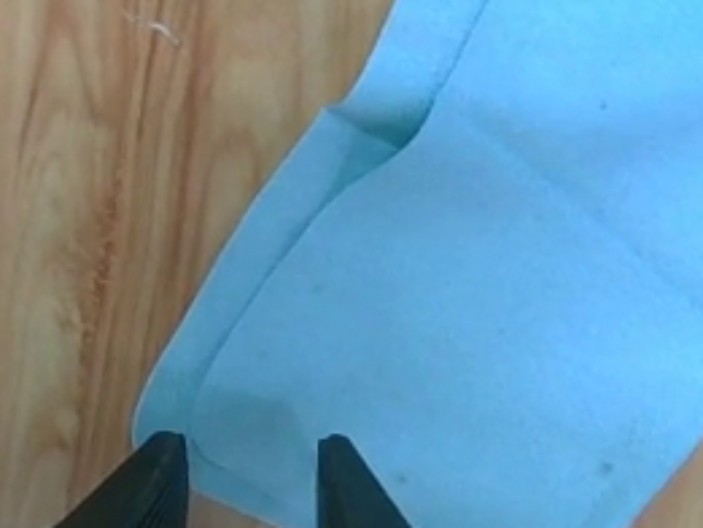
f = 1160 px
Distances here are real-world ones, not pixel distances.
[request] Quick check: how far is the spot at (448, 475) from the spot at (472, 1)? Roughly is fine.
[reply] 62 millimetres
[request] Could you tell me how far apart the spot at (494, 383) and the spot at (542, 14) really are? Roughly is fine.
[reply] 47 millimetres
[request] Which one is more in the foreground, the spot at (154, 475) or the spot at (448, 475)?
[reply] the spot at (154, 475)
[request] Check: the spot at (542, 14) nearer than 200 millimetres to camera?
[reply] yes
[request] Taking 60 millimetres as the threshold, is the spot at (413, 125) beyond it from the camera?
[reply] yes
